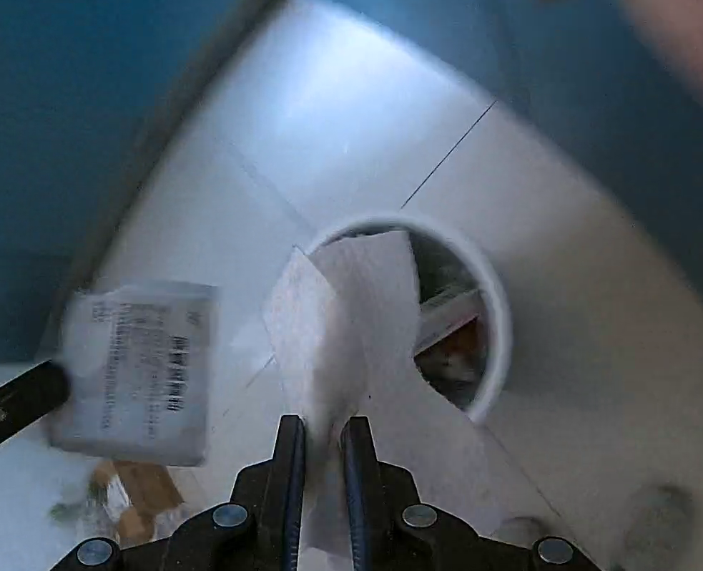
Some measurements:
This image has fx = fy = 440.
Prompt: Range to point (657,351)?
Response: 18.0 in

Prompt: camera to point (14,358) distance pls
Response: 39.4 in

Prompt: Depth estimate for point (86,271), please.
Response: 40.0 in

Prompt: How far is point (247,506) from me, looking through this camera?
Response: 3.0 in

